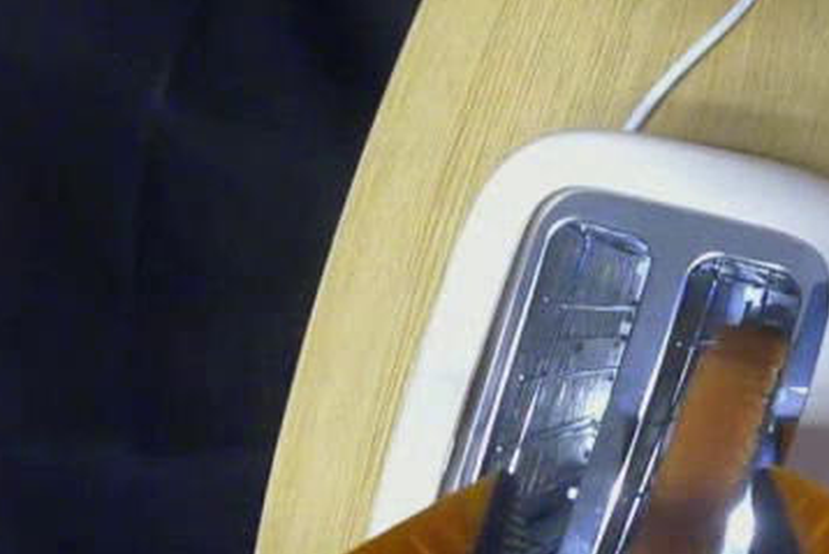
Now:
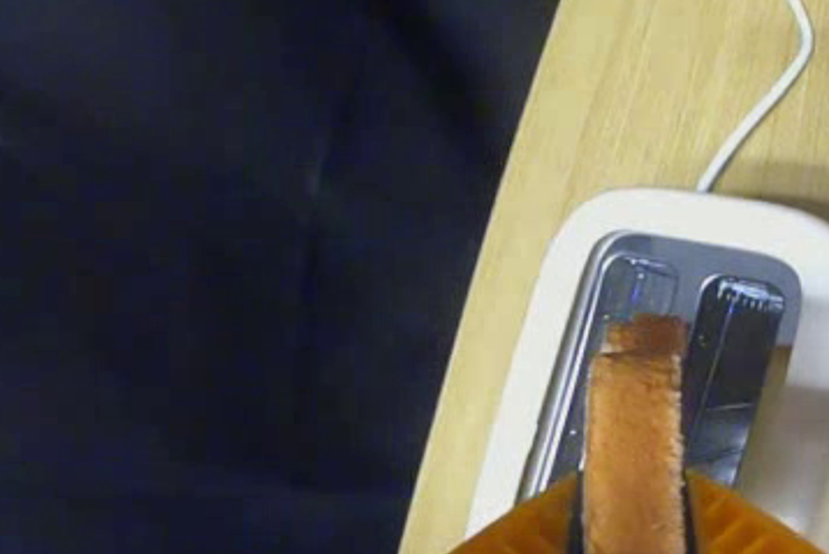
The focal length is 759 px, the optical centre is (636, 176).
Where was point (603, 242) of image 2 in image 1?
[549, 199]
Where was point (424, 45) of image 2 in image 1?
out of view
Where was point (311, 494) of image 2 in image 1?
[153, 458]
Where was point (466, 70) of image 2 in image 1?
out of view
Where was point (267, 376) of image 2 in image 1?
[102, 325]
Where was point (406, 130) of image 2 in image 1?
[265, 47]
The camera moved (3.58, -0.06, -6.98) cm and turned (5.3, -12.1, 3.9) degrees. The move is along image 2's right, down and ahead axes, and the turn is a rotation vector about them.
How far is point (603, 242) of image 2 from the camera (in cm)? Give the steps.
Match in image 1: (549, 199)
Lens distortion: too large to triangulate
Depth ≈ 28.0 cm
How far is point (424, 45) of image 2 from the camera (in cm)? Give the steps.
Match in image 1: out of view, so can't triangulate
Depth ≈ 88.9 cm
